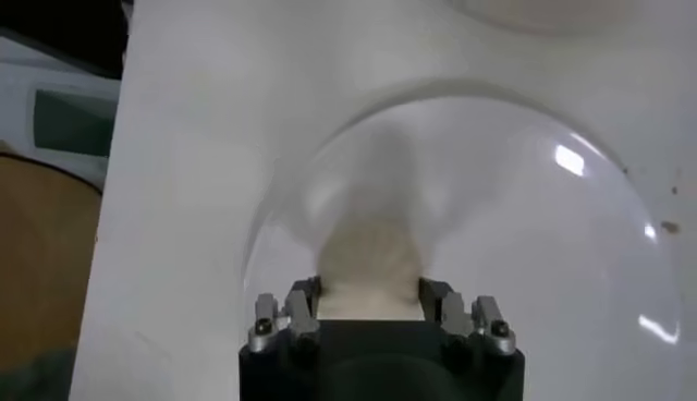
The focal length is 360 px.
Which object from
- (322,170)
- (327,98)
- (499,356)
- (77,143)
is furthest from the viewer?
(77,143)

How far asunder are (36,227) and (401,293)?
1083 millimetres

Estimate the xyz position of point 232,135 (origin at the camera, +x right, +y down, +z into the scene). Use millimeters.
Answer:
(-92, -53, 276)

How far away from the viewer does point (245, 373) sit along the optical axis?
5.22 inches

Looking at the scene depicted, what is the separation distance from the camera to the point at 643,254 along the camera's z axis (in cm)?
27.3

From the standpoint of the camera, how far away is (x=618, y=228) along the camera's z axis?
0.275 m

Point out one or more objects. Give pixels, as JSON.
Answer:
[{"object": "steamed baozi", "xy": [368, 269]}]

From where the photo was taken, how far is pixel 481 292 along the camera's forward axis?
27.7cm

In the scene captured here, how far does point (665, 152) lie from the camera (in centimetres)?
29.6

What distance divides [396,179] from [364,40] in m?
0.113

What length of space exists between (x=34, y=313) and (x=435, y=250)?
1.106 m

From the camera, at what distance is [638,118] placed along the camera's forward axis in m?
0.295

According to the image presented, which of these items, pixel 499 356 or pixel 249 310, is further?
pixel 249 310

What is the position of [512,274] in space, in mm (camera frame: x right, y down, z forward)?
(123, 53, 277)

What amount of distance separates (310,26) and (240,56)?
60mm

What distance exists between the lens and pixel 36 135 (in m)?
0.769

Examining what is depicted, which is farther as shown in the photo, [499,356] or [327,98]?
[327,98]

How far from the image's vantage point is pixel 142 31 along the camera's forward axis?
0.277 meters
